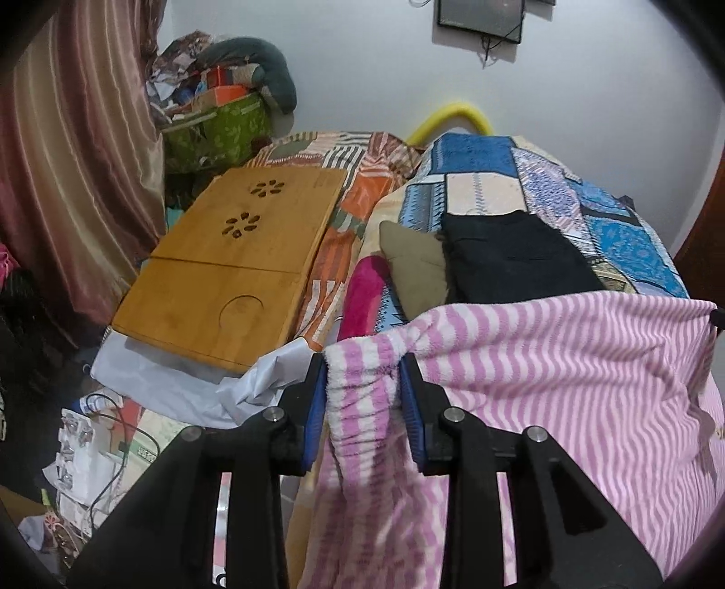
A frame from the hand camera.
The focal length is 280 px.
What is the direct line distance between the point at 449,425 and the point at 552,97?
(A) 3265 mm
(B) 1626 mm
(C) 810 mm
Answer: (B)
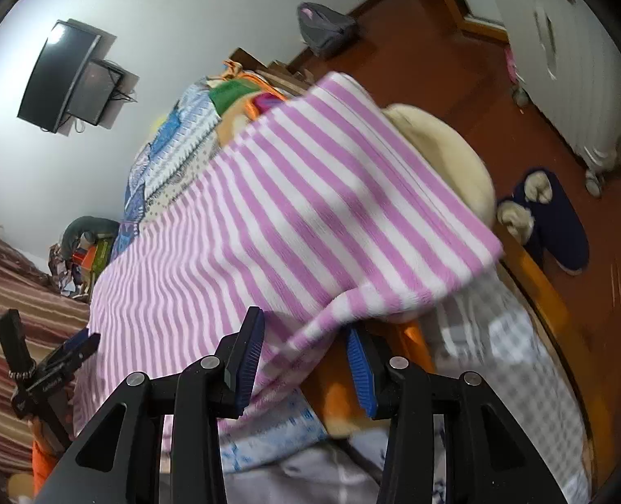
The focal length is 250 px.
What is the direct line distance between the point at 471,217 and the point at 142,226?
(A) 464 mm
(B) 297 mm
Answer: (A)
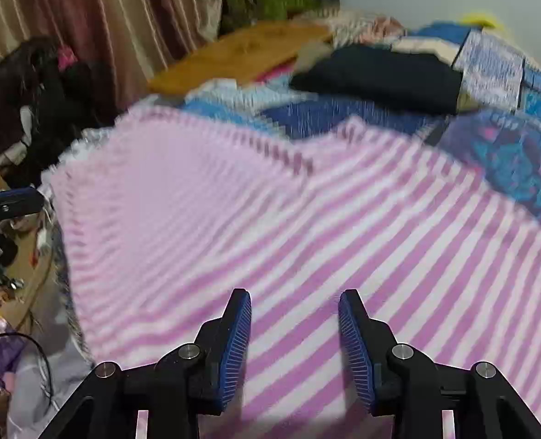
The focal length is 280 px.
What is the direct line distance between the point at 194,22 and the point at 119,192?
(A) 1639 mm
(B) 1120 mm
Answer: (A)
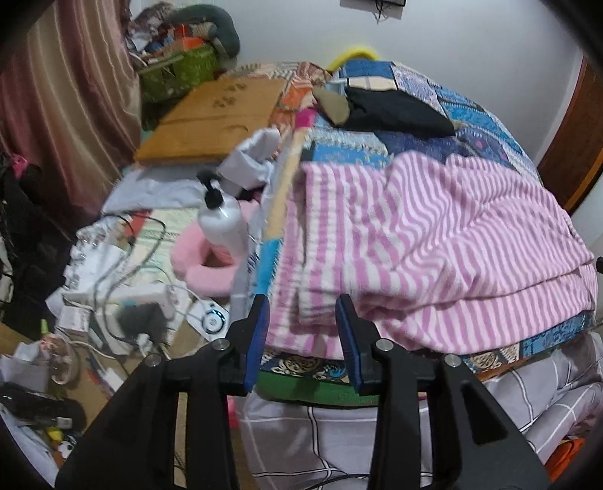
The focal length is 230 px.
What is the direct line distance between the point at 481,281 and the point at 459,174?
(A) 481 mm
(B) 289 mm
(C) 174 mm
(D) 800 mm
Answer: (C)
